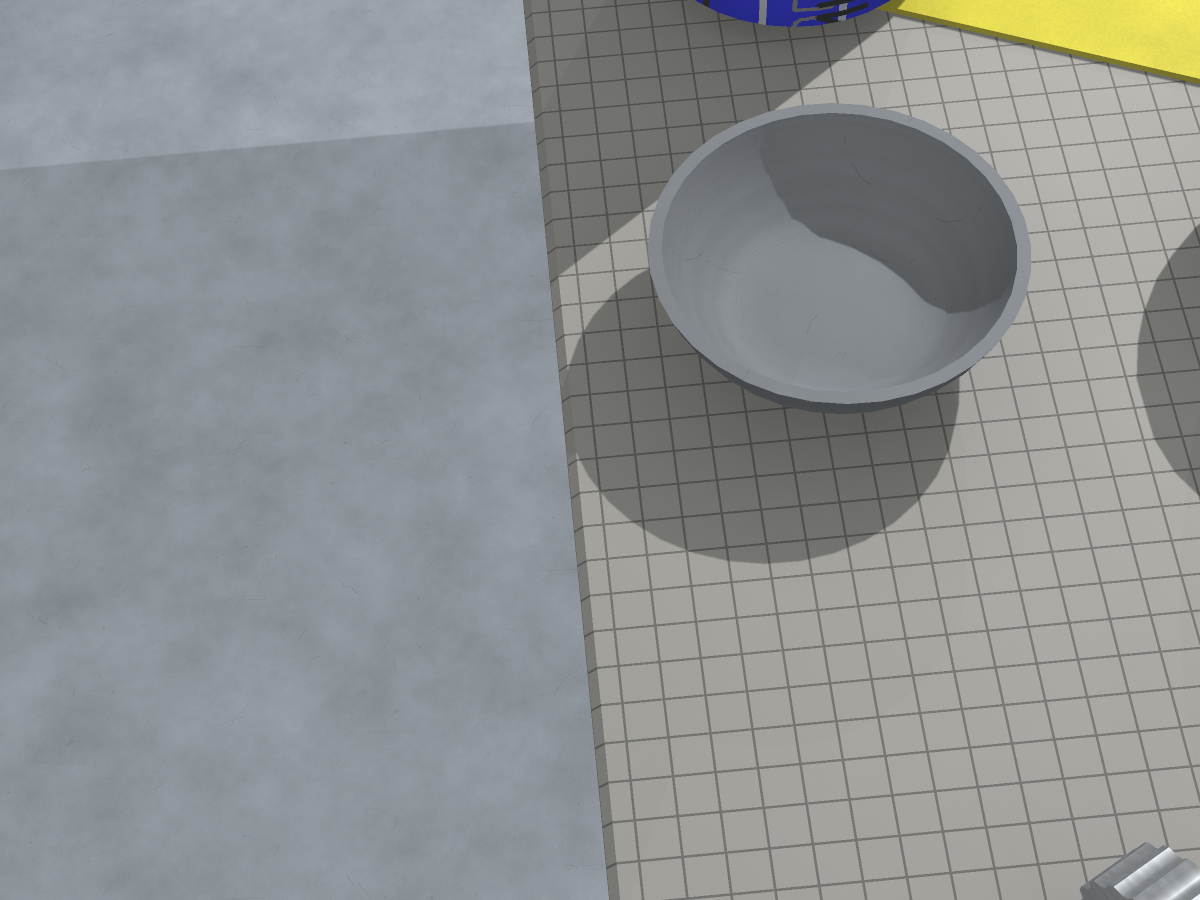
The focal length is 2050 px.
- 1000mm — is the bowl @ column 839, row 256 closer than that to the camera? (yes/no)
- yes
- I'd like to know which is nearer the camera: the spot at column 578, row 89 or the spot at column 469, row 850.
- the spot at column 578, row 89
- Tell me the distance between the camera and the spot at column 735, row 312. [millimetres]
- 462mm
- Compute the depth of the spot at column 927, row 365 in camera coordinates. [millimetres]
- 448mm
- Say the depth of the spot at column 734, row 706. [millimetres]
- 414mm
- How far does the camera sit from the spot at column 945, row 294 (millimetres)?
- 460mm
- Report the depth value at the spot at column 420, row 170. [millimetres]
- 1565mm
